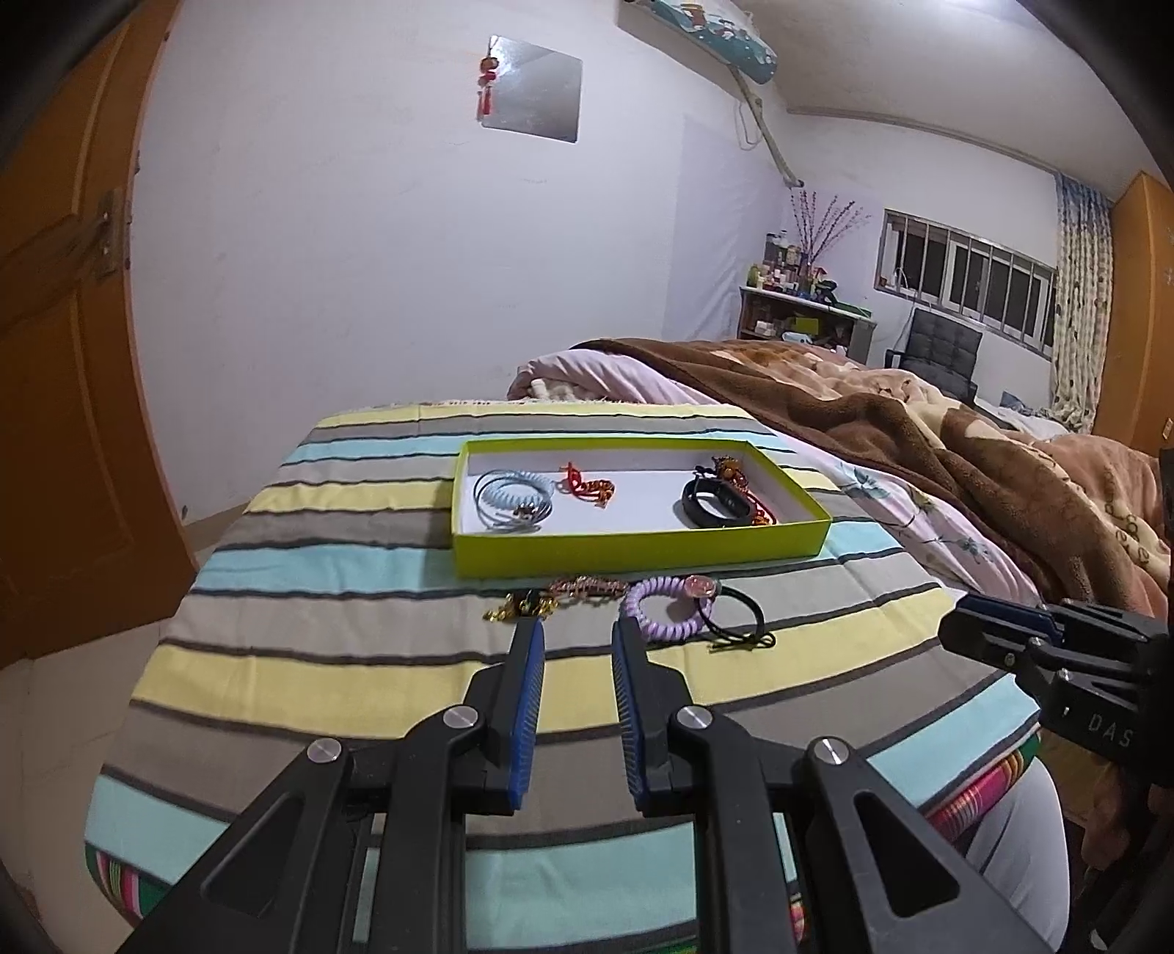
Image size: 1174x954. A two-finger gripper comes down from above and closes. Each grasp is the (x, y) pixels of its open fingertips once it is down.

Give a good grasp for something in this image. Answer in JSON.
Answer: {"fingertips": [[550, 484], [629, 489]]}

